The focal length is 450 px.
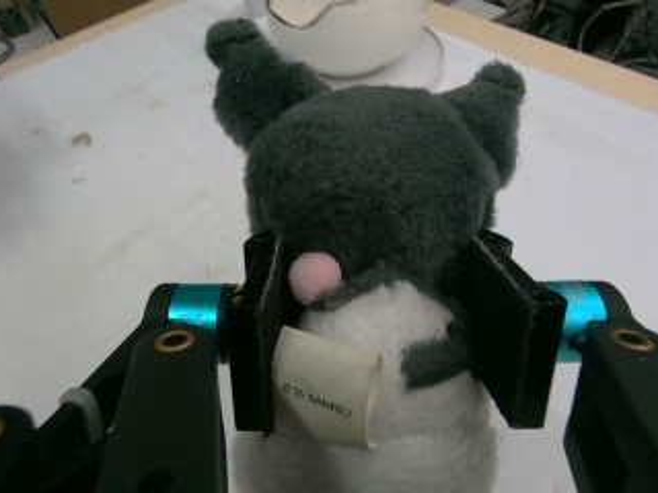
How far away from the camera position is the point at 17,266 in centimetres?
30.6

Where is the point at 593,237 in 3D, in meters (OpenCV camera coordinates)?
(0.164, -0.006, 0.277)

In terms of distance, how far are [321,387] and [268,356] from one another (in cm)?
1.0

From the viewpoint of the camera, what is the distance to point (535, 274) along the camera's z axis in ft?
0.866

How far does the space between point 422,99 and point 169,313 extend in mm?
63

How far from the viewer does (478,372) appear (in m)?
0.084

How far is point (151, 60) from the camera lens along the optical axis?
47.0 cm

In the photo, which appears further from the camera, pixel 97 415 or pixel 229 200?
pixel 229 200

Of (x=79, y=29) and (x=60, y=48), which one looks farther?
(x=79, y=29)

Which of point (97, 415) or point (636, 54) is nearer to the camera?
point (97, 415)

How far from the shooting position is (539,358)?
72mm

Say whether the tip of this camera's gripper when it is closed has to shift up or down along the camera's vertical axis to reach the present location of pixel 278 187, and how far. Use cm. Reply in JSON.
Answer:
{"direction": "up", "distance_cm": 1.7}

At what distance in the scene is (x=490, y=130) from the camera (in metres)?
0.097

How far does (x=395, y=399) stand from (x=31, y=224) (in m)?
0.349

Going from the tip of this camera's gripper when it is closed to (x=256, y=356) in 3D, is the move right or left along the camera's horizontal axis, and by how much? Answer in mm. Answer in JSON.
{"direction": "left", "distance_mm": 20}

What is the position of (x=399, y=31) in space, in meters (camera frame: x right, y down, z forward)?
(0.054, -0.165, 0.342)

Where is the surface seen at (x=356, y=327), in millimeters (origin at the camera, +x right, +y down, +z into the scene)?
(5, 14, 78)

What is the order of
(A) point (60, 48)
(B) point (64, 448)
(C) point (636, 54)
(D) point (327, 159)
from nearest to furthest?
(B) point (64, 448) → (D) point (327, 159) → (A) point (60, 48) → (C) point (636, 54)

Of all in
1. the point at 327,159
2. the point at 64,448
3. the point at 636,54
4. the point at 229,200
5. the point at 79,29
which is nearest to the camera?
the point at 64,448

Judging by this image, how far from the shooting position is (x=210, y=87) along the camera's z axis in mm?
422

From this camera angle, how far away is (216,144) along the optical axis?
1.201ft

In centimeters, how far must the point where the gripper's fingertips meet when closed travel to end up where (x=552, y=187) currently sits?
24.5

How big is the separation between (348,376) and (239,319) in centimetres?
1.9

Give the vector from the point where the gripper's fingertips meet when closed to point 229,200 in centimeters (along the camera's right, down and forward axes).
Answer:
(-8.1, -4.0, 21.2)

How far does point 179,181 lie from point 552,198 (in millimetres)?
268

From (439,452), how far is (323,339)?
0.029 metres

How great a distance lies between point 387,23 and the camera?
33.0 centimetres
